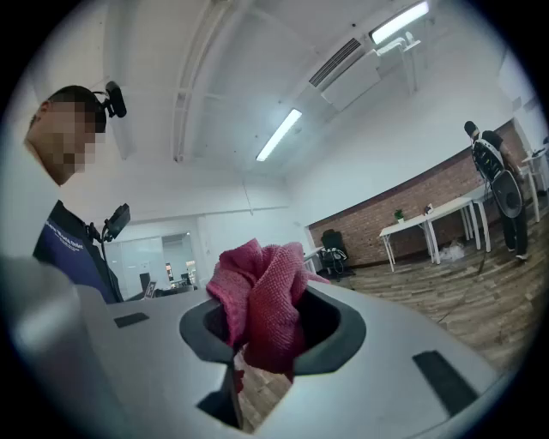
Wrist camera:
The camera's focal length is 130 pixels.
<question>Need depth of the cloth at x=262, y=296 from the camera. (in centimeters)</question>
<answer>It's 7.1 centimeters away.</answer>
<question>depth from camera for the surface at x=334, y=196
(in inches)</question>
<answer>Looks like 117.3 inches.</answer>
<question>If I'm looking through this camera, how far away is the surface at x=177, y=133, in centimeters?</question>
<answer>That's 183.6 centimeters.</answer>
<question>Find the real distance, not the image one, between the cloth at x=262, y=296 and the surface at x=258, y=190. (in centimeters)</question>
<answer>Just about 350.6 centimeters.</answer>
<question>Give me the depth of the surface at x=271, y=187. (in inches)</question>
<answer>Its depth is about 148.0 inches.</answer>
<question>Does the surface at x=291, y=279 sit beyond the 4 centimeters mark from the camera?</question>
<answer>yes</answer>
